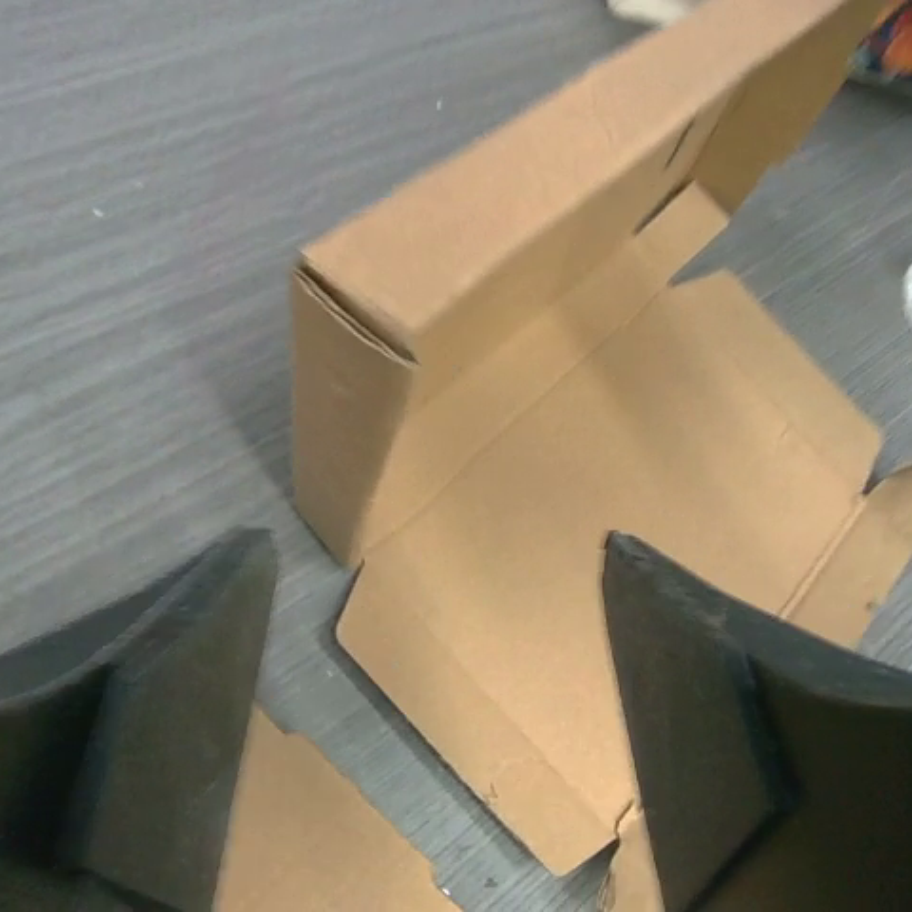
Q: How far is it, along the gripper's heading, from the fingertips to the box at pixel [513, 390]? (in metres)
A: 0.130
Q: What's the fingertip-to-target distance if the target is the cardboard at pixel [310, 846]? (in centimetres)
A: 12.3
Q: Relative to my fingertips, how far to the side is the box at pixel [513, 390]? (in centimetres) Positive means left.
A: -2.8
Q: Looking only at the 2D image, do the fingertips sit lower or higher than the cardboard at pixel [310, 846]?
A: higher
